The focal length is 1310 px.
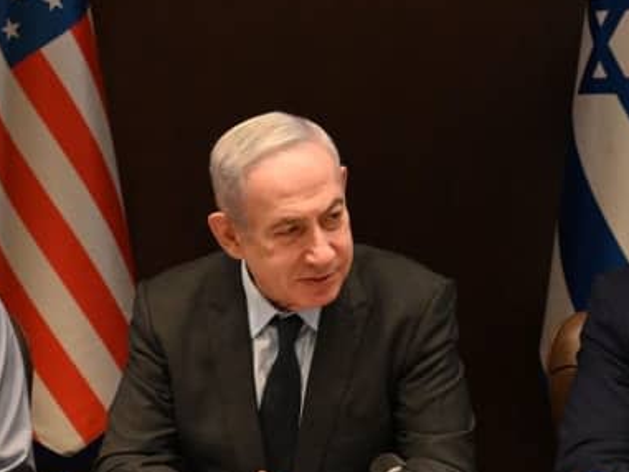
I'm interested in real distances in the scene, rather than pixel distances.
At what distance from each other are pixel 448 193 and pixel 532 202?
26 centimetres

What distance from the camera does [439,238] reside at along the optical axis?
159 inches

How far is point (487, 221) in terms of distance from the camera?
4.02 m

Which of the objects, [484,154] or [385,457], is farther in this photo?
[484,154]

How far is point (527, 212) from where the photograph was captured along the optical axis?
13.2 feet

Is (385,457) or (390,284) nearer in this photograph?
(385,457)

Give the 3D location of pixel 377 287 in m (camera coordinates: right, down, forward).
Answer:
(0.13, 0.10, 2.63)

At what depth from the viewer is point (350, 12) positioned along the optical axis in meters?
3.94

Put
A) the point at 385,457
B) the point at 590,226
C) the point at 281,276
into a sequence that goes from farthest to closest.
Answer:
the point at 590,226
the point at 281,276
the point at 385,457

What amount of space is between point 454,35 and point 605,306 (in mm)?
1476

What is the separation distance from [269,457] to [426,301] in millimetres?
444

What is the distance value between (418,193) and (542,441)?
876 mm

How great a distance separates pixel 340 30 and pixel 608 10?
31.6 inches

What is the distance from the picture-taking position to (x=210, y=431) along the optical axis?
8.25ft

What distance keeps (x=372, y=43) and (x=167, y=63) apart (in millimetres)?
622

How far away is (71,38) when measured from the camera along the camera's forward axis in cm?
369

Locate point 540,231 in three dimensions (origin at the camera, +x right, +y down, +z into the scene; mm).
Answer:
(693, -12, 4022)

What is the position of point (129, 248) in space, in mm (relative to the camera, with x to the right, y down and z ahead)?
(-545, 37, 3861)

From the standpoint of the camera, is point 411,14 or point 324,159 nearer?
point 324,159

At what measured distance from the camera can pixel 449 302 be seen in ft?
8.73

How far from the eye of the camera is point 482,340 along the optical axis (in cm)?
408

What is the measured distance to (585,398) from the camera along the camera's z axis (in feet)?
8.50

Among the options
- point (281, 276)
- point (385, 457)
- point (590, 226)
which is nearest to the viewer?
point (385, 457)
